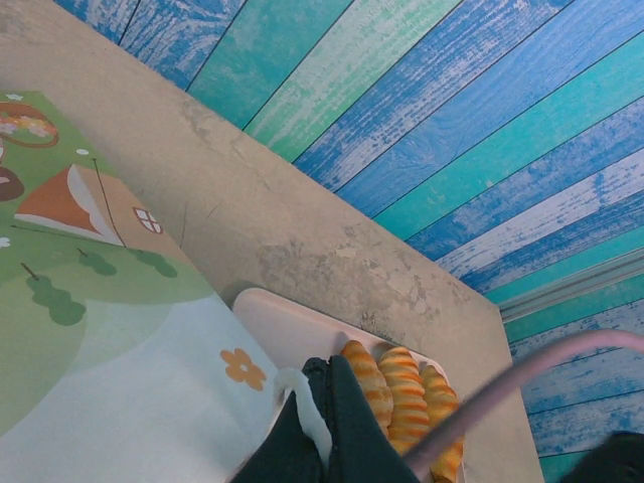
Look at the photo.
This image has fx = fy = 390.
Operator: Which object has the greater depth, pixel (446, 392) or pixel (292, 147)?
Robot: pixel (292, 147)
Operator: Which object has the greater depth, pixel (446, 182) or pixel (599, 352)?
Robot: pixel (599, 352)
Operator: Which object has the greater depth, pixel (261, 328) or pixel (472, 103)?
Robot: pixel (472, 103)
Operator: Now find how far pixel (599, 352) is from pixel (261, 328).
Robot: 71.6 cm
